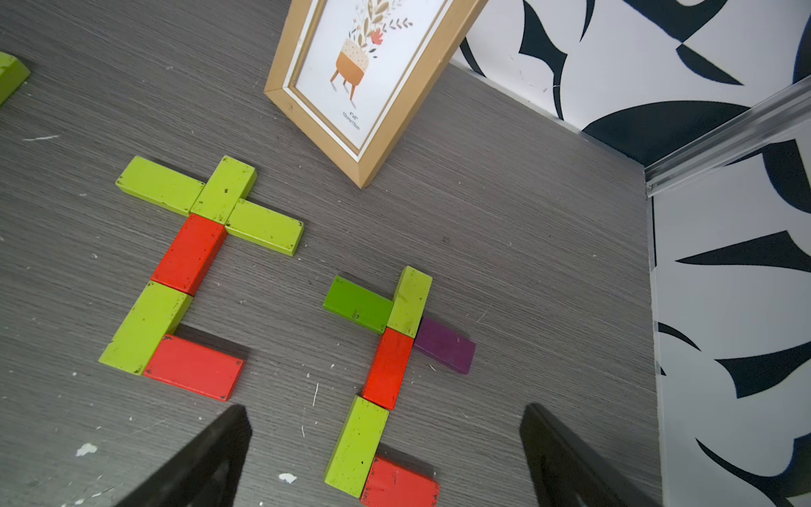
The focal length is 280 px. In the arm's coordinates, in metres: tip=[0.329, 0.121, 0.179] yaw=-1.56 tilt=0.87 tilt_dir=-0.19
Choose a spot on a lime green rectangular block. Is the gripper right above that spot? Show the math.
Lime green rectangular block: pixel (229, 185)
Going straight down, the gripper lands at: (348, 393)
Error right in the picture ~ -0.119 m
Error up in the picture ~ 0.160 m
Picture right, in the arm's axes = (cos(yaw), sin(yaw)) = (cos(-1.56), sin(-1.56)) = (0.011, -1.000)
Picture up, in the arm's axes = (-sin(yaw), cos(yaw)) = (1.000, 0.011)
Move = error right * picture right + error up * picture up = -0.119 * (0.011, -1.000) + 0.160 * (1.000, 0.011) = (0.159, 0.121) m
New position = tip + move = (0.329, 0.121) + (0.159, 0.121) = (0.488, 0.242) m
Distance to move = sqrt(0.159**2 + 0.121**2) = 0.200 m
Lined up (within 0.02 m)? 0.200 >= 0.02, so no
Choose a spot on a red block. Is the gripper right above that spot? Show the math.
Red block: pixel (195, 368)
Going straight down, the gripper lands at: (348, 393)
Error right in the picture ~ -0.116 m
Error up in the picture ~ 0.016 m
Picture right, in the arm's axes = (cos(yaw), sin(yaw)) = (cos(-1.56), sin(-1.56)) = (0.011, -1.000)
Picture up, in the arm's axes = (-sin(yaw), cos(yaw)) = (1.000, 0.011)
Move = error right * picture right + error up * picture up = -0.116 * (0.011, -1.000) + 0.016 * (1.000, 0.011) = (0.015, 0.116) m
New position = tip + move = (0.329, 0.121) + (0.015, 0.116) = (0.344, 0.237) m
Distance to move = sqrt(0.015**2 + 0.116**2) = 0.117 m
Lined up (within 0.02 m)? 0.117 >= 0.02, so no
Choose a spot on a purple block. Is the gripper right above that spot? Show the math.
Purple block: pixel (437, 340)
Going straight down, the gripper lands at: (348, 393)
Error right in the picture ~ 0.078 m
Error up in the picture ~ 0.042 m
Picture right, in the arm's axes = (cos(yaw), sin(yaw)) = (cos(-1.56), sin(-1.56)) = (0.011, -1.000)
Picture up, in the arm's axes = (-sin(yaw), cos(yaw)) = (1.000, 0.011)
Move = error right * picture right + error up * picture up = 0.078 * (0.011, -1.000) + 0.042 * (1.000, 0.011) = (0.043, -0.078) m
New position = tip + move = (0.329, 0.121) + (0.043, -0.078) = (0.372, 0.043) m
Distance to move = sqrt(0.043**2 + (-0.078)**2) = 0.089 m
Lined up (within 0.02 m)? 0.089 >= 0.02, so no
